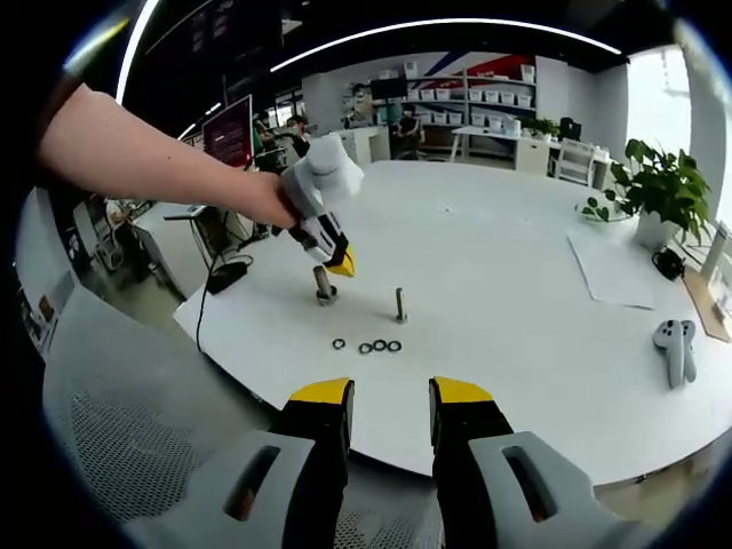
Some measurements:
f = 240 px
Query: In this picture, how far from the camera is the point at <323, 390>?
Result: ~9.2 cm
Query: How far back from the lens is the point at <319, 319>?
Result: ~37.2 cm
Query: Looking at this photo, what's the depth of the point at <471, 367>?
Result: ~27.5 cm
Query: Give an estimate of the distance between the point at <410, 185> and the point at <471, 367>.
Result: ~68.9 cm
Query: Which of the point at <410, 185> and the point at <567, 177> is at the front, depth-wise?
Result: the point at <410, 185>
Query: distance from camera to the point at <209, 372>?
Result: ~30.4 cm
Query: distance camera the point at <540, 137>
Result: ~240.0 cm
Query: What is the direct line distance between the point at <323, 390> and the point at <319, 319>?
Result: ~29.0 cm
